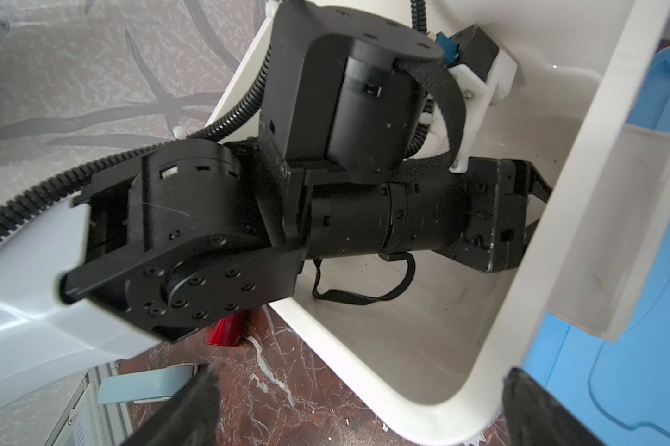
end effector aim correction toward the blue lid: right 20.2 centimetres, down 11.0 centimetres
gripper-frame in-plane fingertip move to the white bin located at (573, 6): right 12.1 centimetres, up 10.0 centimetres
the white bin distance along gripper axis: 13.4 centimetres
